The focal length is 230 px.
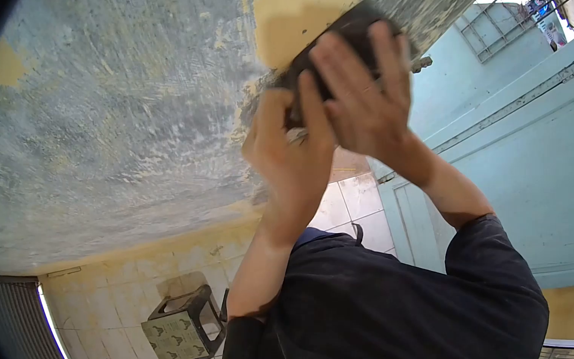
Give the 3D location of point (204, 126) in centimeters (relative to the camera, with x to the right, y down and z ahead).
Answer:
(-9.6, -6.0, 25.2)

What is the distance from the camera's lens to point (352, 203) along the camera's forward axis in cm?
161.7

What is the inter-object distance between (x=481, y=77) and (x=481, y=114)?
8.63 inches

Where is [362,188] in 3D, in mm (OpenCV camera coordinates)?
(557, 64, 1656)

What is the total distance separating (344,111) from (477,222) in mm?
292

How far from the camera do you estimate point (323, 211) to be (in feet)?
5.176

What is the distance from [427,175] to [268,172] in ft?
0.729

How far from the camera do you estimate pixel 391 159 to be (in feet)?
0.877

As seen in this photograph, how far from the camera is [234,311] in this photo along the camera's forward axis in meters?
0.312

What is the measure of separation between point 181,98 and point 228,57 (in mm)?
61

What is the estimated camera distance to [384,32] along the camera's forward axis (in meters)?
0.155

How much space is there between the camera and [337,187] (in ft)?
5.293

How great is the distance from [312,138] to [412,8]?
0.151m

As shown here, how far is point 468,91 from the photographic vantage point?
87.8 centimetres

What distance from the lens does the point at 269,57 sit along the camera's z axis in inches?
7.04

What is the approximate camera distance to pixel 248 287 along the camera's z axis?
0.294m

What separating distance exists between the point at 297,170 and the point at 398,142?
0.442 ft

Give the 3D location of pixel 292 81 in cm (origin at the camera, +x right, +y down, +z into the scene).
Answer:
(0.3, -9.0, 20.3)
